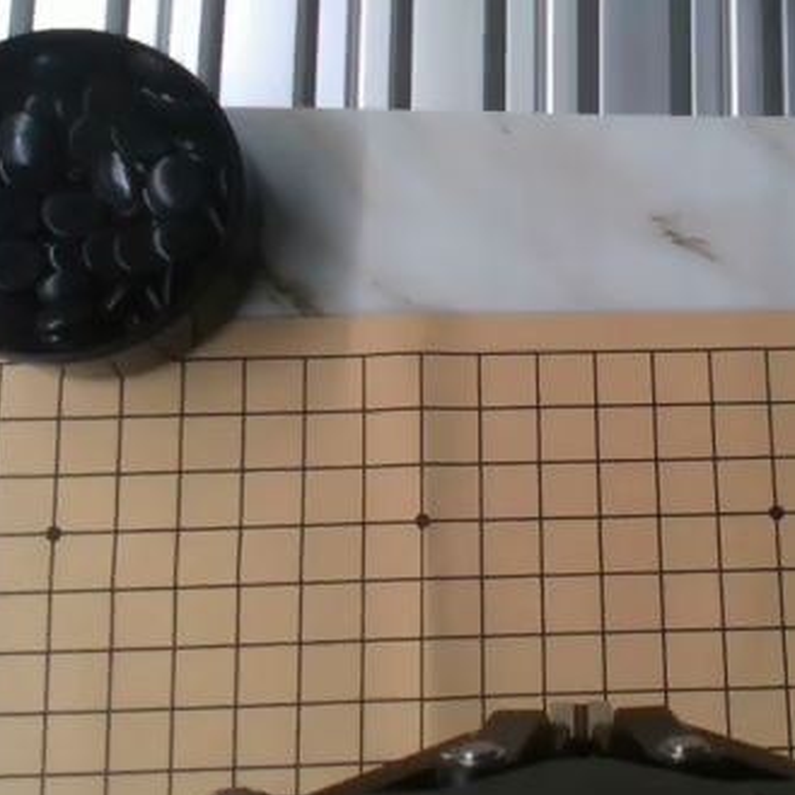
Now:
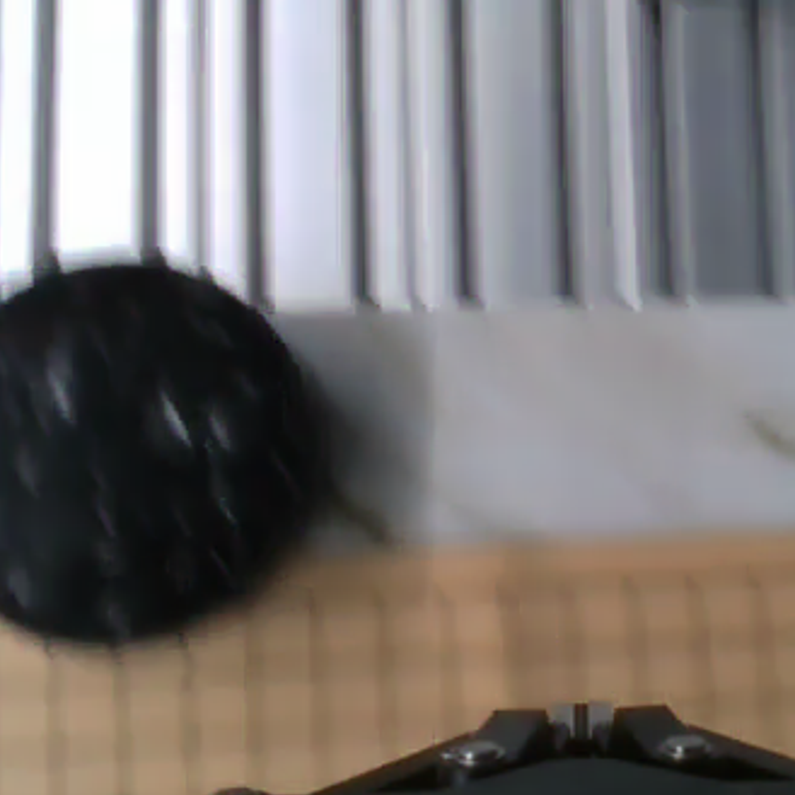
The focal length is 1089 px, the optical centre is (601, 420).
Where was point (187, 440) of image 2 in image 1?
[129, 193]
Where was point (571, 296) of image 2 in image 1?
[498, 109]
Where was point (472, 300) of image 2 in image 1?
[404, 109]
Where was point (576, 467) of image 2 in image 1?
[492, 254]
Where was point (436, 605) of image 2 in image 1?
[358, 371]
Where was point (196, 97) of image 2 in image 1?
out of view
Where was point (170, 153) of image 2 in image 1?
out of view
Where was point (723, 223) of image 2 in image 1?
[637, 46]
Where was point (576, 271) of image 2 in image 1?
[504, 91]
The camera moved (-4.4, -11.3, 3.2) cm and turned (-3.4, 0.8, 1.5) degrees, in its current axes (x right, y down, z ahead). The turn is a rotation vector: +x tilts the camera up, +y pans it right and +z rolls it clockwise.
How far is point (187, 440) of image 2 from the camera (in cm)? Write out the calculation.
Match in image 1: (129, 193)
Lens distortion: small
With the camera's turn undone = (129, 193) rotated by (3.4, -0.8, -1.5) degrees = (97, 136)
Parallax in y = 136 − 440 = -304 px
Pixels from centre = 136 − 420 = -284 px
Depth = (focal length × move down − pixels from centre × move ahead) / parallax = (1089 × (-11.3) − (-284) × 3.2) / (-304) = (-12305.7 − (-908.8)) / (-304) = -11396.9 / (-304) = 37.5 cm
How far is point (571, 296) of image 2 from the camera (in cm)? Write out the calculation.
Match in image 1: (498, 109)
Lens distortion: small
With the camera's turn undone = (498, 109) rotated by (3.4, -0.8, -1.5) degrees = (471, 40)
Parallax in y = 40 − 296 = -256 px
Pixels from centre = 40 − 420 = -380 px
Depth = (focal length × move down − pixels from centre × move ahead) / parallax = (1089 × (-11.3) − (-380) × 3.2) / (-256) = (-12305.7 − (-1216)) / (-256) = -11089.7 / (-256) = 43.3 cm
